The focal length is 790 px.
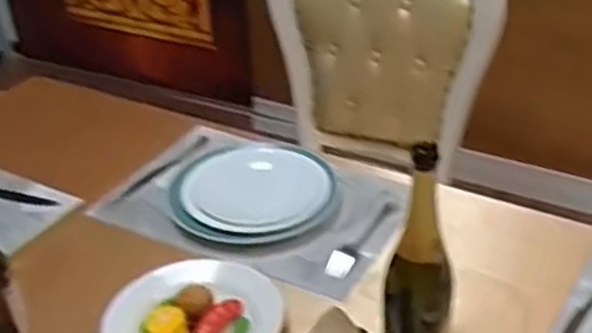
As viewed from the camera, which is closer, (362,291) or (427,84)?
(362,291)

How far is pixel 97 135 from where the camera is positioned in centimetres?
192.8

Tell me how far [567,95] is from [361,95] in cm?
49.0

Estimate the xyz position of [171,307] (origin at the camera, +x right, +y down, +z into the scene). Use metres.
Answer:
(-0.163, 0.188, 1.076)

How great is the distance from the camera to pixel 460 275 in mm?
1155

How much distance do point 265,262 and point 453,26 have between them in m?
0.777

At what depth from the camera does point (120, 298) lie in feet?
3.520

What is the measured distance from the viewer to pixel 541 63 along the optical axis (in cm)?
161.5

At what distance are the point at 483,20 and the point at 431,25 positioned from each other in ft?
0.385

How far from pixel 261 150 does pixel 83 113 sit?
28.31 inches

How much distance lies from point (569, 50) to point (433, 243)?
2.710 feet

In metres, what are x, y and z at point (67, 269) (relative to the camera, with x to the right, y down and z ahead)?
(-0.330, 0.154, 1.221)

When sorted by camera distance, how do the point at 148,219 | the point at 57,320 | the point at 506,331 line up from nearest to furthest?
the point at 506,331 < the point at 57,320 < the point at 148,219

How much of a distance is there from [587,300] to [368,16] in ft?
3.045

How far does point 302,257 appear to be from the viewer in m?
1.235

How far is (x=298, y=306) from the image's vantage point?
1.061 metres

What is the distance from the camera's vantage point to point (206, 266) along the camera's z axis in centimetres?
110.4

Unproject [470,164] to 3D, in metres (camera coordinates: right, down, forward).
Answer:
(0.413, -0.007, 1.851)

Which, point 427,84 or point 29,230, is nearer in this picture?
point 29,230

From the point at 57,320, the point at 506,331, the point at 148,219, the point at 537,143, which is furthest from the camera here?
the point at 537,143

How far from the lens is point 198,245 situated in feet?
4.201

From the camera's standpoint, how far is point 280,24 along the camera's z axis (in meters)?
1.871
